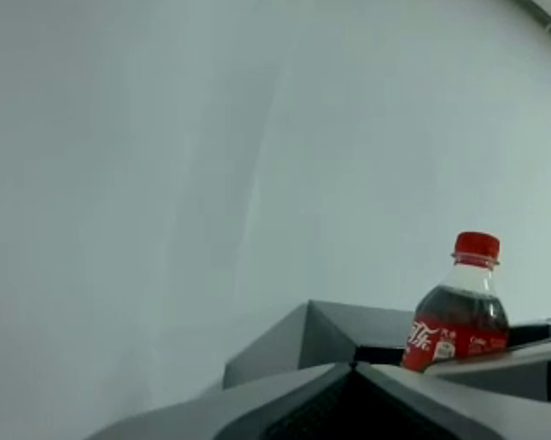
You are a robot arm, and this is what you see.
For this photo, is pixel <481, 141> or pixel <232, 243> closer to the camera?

Pixel <232, 243>

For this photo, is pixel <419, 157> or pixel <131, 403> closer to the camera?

Pixel <131, 403>

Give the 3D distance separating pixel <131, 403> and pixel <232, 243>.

434 millimeters

